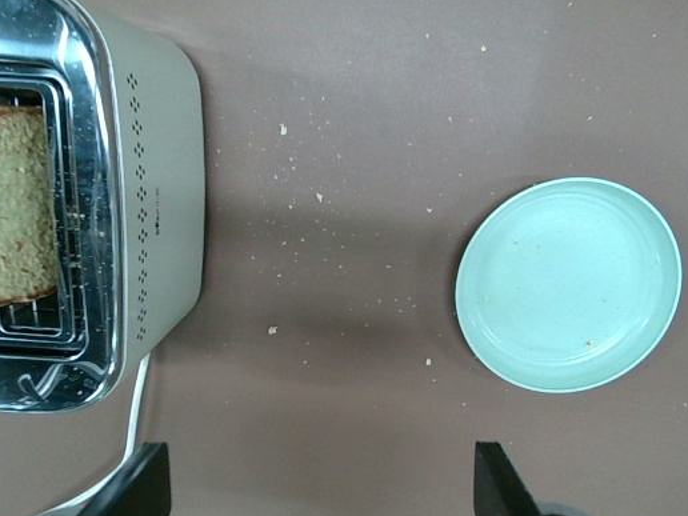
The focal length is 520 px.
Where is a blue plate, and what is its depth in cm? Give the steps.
Position in the image: (570, 282)
Opposite edges: (487, 366), (649, 204)
Size in the image = sqrt((649 - 487)**2 + (366 - 204)**2) = 229 px
Physical size ~ 19.8 cm
Distance from the camera = focal length * physical size / size in the image = 520 * 19.8 / 229 = 45.0 cm
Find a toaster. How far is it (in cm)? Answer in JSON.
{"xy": [10, 39], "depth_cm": 25.8}
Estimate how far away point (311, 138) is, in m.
0.45
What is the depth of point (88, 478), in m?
0.53
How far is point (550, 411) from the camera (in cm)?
50.7
